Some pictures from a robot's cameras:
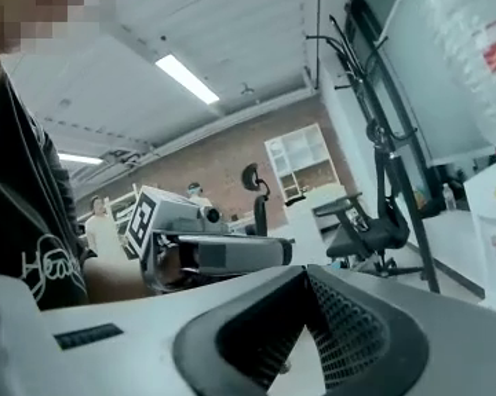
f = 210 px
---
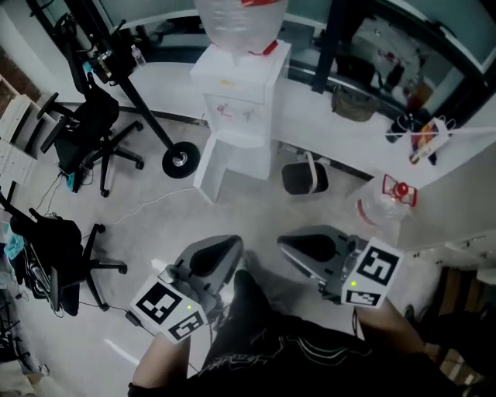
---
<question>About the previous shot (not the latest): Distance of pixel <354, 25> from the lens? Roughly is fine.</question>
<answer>roughly 156 centimetres</answer>
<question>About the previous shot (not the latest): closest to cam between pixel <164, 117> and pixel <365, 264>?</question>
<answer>pixel <365, 264></answer>
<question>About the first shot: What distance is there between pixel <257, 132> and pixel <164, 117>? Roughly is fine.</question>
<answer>roughly 166 centimetres</answer>
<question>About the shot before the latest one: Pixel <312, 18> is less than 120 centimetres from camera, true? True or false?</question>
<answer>false</answer>
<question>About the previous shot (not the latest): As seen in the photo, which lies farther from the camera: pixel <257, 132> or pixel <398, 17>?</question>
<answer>pixel <257, 132></answer>
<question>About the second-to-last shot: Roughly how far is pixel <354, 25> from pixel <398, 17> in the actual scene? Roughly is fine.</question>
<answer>roughly 78 centimetres</answer>
